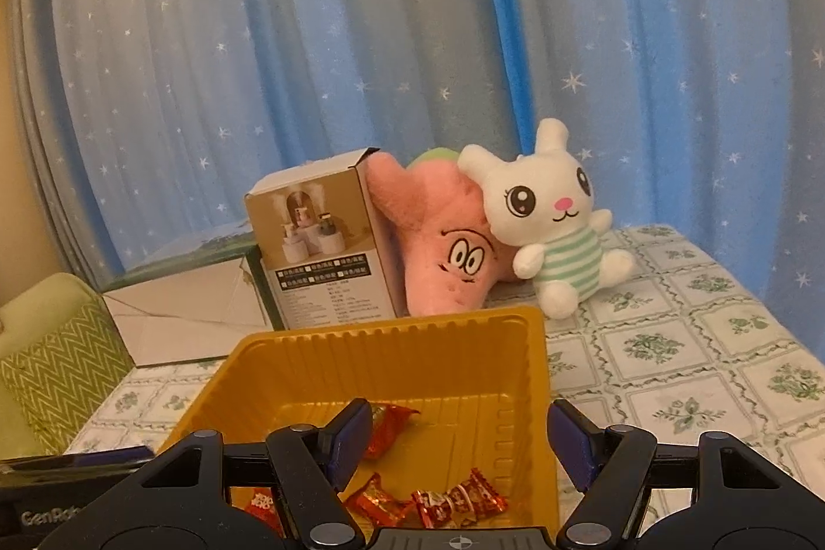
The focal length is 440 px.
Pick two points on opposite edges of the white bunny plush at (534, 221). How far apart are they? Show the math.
Real size ≈ 10.6 cm
Endpoints: (499, 240), (592, 191)
Apparent size = √((592 - 499)² + (240 - 191)²) = 105 px
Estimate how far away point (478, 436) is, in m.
0.315
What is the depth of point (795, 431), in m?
0.239
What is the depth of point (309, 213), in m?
0.429
